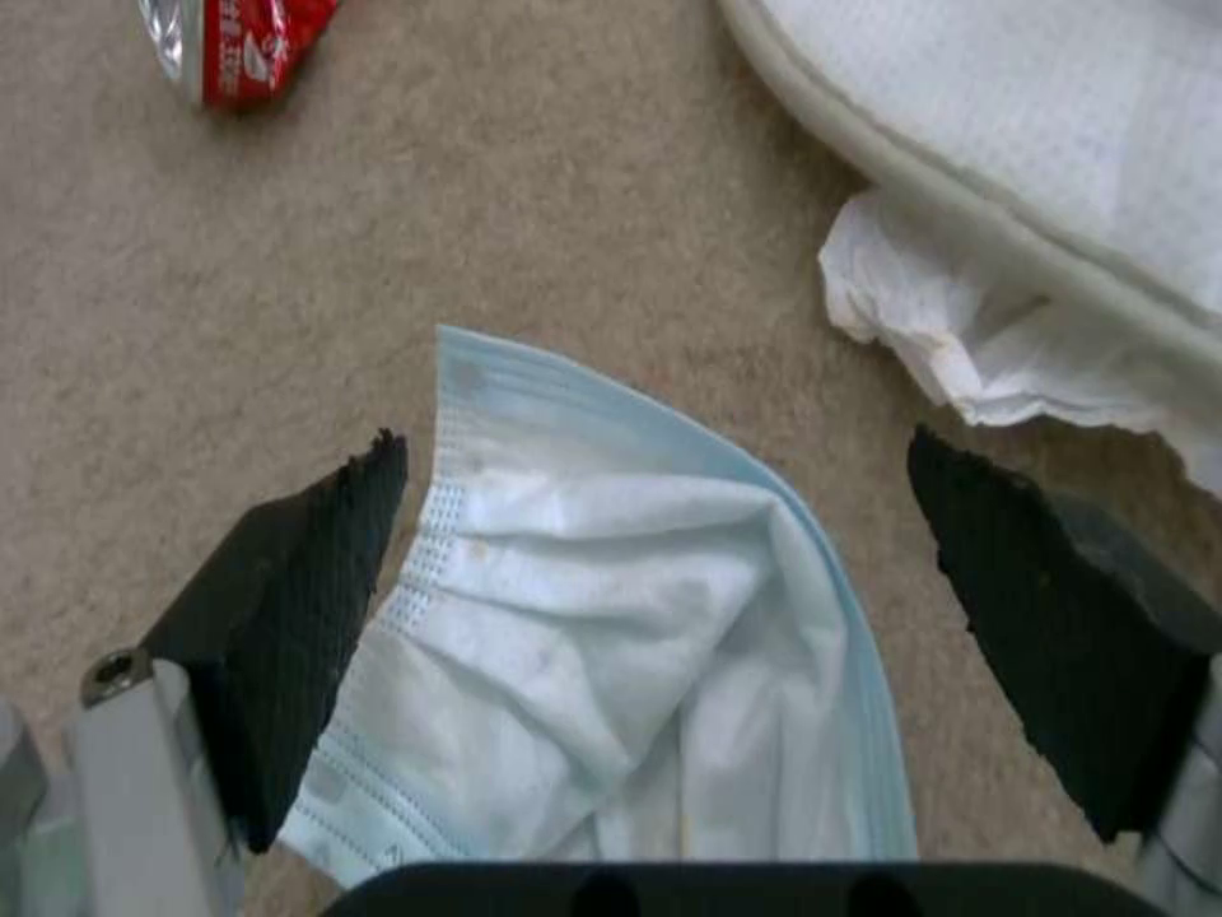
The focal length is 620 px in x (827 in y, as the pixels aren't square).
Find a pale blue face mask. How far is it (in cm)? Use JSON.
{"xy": [618, 660], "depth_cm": 12.2}
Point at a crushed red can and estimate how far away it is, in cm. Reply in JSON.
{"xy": [231, 52], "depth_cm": 19.0}
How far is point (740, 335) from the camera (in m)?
0.160
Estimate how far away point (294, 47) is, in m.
0.202
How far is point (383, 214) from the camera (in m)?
0.185
